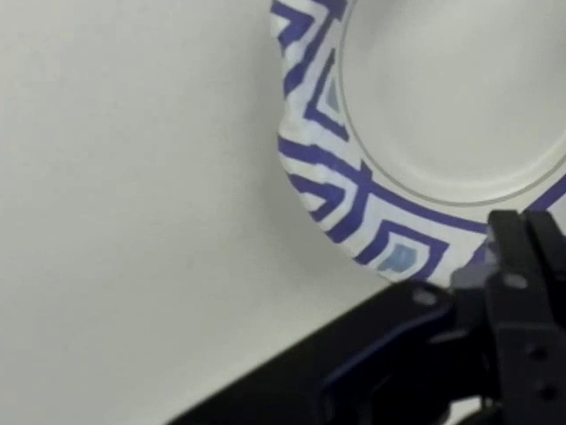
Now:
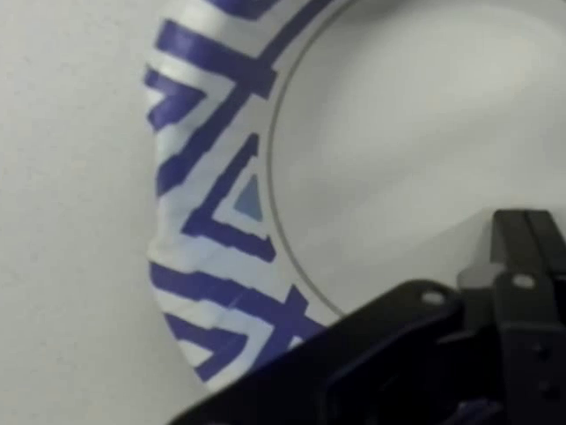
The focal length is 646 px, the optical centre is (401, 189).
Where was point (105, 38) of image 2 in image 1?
out of view
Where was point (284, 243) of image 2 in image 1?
[353, 130]
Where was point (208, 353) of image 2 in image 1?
[322, 200]
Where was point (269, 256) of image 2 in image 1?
[346, 138]
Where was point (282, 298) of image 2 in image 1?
[357, 167]
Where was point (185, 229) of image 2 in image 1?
[305, 115]
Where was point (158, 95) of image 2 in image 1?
[286, 21]
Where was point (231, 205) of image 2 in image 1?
[324, 100]
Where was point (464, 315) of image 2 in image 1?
on the gripper
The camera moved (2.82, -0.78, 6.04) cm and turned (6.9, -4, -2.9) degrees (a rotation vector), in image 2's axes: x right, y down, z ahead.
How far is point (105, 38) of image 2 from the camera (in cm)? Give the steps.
In image 1: out of view, so can't triangulate
Estimated depth ≈ 15.0 cm
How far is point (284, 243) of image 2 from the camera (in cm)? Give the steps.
In image 1: (353, 130)
Lens distortion: small
Without the rotation = (353, 130) rotated by (-6.9, 4, 2.9) degrees = (399, 207)
Parallax in x = 399 − 284 = 115 px
Pixels from centre = 399 − 401 = -2 px
Depth = (focal length × move right − pixels from centre × move ahead) / parallax = (646 × 2.82 − (-2) × 6.04) / 115 = (1821.72 − (-12.08)) / 115 = 1833.8 / 115 = 15.9 cm
